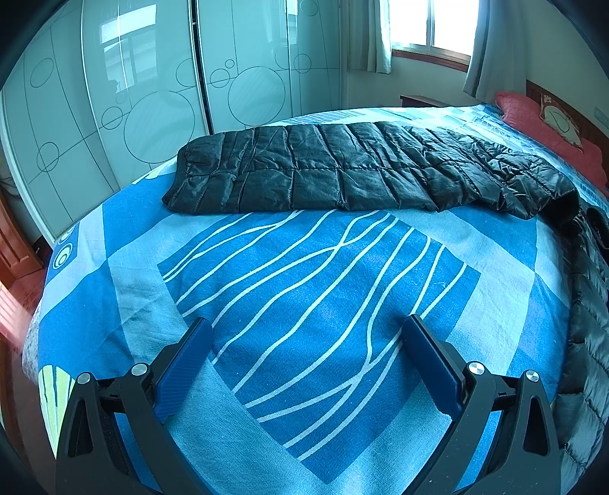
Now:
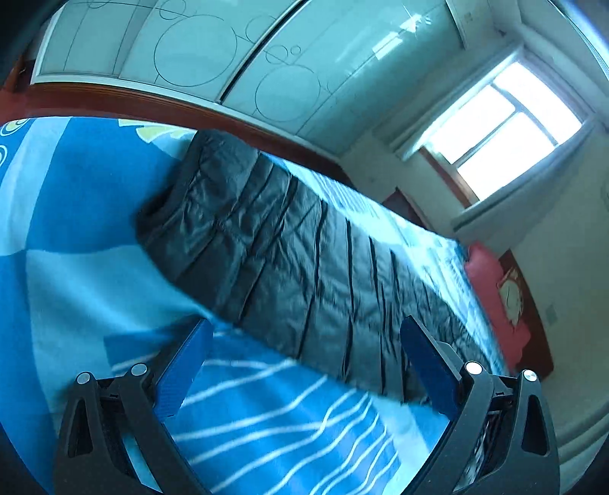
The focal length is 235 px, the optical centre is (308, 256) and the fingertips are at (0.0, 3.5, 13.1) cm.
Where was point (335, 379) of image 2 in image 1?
[341, 210]
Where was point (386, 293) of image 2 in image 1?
[377, 145]
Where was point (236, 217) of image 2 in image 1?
[222, 166]
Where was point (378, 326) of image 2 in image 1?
[374, 165]
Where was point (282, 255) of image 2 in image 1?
[259, 163]
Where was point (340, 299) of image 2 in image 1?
[323, 163]
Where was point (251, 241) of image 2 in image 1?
[236, 169]
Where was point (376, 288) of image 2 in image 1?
[362, 146]
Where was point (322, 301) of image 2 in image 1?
[304, 170]
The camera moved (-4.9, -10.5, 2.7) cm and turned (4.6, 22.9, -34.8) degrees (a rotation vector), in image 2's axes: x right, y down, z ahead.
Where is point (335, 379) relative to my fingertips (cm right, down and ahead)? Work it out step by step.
In image 1: (341, 210)
Lens distortion: too large to triangulate
Estimated depth ≈ 14.4 cm
Right of the camera ≈ 1.8 cm
Down from the camera ≈ 8.4 cm
From the fingertips = (right, down, depth) - fingertips = (1.8, 8.4, 14.4) - (0.0, 3.5, 13.1) = (1.8, 4.9, 1.3) cm
Would closing now pinch that exact spot? no
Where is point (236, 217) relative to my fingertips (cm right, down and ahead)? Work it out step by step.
In image 1: (222, 166)
Lens distortion: too large to triangulate
Estimated depth ≈ 15.2 cm
Right of the camera ≈ -4.9 cm
Down from the camera ≈ -2.6 cm
From the fingertips = (right, down, depth) - fingertips = (-4.9, -2.6, 15.2) - (0.0, 3.5, 13.1) = (-4.9, -6.1, 2.1) cm
Would closing now pinch that exact spot? no
